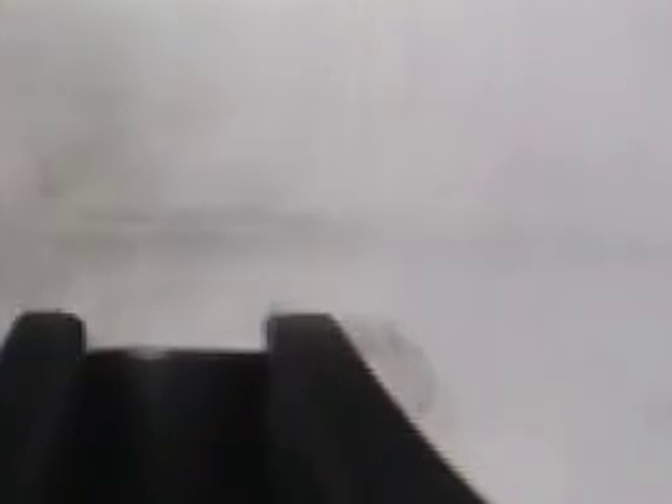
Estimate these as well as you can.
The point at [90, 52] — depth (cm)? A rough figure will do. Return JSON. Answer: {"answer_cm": 37}
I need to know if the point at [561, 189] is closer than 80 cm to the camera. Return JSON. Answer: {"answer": true}
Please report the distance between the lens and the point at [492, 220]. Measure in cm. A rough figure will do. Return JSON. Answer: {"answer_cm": 34}
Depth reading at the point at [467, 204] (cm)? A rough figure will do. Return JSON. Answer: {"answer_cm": 34}
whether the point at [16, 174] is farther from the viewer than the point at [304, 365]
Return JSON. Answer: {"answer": true}
